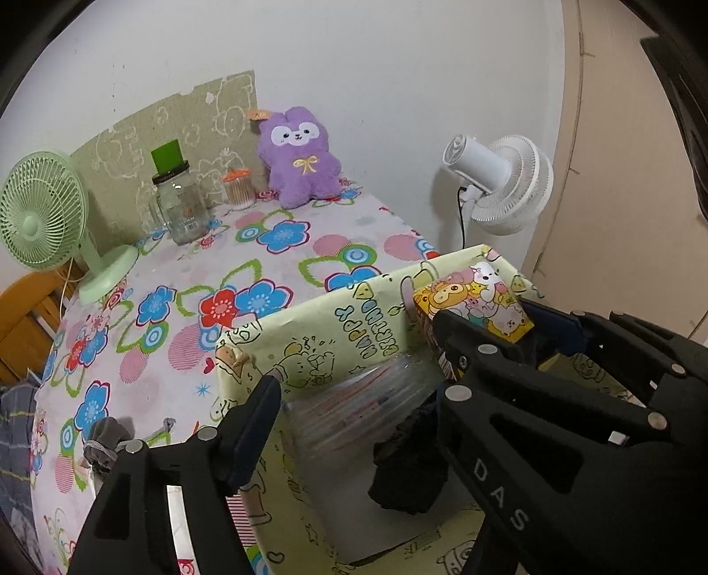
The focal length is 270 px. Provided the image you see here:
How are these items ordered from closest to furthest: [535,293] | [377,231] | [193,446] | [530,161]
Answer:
1. [193,446]
2. [535,293]
3. [377,231]
4. [530,161]

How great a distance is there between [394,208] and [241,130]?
46.0 cm

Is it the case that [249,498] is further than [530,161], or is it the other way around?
[530,161]

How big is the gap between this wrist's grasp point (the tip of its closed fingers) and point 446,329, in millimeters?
50

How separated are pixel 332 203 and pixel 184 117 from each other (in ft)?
1.218

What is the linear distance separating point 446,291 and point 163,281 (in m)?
0.408

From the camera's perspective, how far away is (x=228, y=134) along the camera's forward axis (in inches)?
16.92

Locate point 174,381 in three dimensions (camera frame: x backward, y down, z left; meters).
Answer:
(-0.227, 0.075, 0.188)

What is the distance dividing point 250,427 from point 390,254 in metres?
0.297

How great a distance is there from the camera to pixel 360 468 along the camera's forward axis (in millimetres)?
163

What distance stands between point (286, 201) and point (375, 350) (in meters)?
0.359

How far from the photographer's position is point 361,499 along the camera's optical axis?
147 mm

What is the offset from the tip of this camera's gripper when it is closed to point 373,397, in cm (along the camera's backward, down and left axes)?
(-6.3, 3.1, -1.3)

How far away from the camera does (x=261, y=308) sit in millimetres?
290

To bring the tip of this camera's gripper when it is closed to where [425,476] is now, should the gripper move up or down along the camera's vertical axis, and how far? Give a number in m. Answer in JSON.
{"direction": "down", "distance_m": 0.055}

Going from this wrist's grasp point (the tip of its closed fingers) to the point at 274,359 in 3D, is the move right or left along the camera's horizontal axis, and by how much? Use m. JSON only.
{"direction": "left", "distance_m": 0.050}

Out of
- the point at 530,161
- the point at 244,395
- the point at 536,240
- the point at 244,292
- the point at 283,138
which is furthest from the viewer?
the point at 536,240

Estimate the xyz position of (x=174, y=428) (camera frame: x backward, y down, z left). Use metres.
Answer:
(-0.193, 0.110, 0.169)

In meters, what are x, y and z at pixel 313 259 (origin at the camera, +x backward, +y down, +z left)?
(-0.344, -0.064, 0.057)

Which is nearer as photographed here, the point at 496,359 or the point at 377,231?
the point at 496,359

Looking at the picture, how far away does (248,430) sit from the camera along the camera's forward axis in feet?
0.243

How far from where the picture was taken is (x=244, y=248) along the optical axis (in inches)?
14.92

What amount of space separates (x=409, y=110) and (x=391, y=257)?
478mm

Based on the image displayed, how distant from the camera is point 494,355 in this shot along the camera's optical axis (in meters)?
0.079

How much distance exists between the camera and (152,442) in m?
0.181

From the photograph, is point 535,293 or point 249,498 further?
point 535,293

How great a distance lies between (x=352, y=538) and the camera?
127mm
